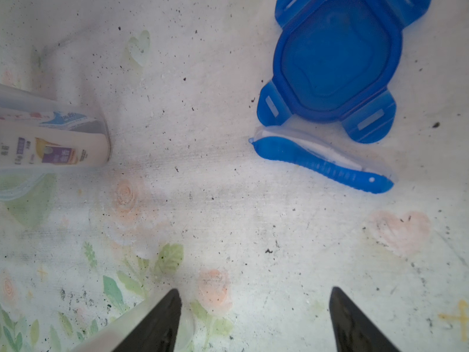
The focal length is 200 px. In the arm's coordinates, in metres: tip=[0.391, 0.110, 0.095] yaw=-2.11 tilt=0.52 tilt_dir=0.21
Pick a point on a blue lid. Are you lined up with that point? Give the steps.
Blue lid: pixel (338, 50)
Going straight down, the gripper lands at: (291, 236)
Offset right in the picture ≈ 0.033 m
Offset up in the picture ≈ 0.138 m
Picture right, in the arm's axes = (cos(yaw), sin(yaw)) = (cos(-2.11), sin(-2.11)) = (-0.513, -0.858)
Picture up, in the arm's axes = (-sin(yaw), cos(yaw)) = (0.858, -0.513)
Move = offset right · picture right + offset up · picture up = 0.033 · (-0.513, -0.858) + 0.138 · (0.858, -0.513) = (0.101, -0.099) m
Target = tip + move = (0.391, 0.110) + (0.101, -0.099) = (0.492, 0.011) m
Length of the move = √(0.101² + (-0.099)²) = 0.141 m
Lined up (within 0.02 m)? 0.141 ≥ 0.02, so no
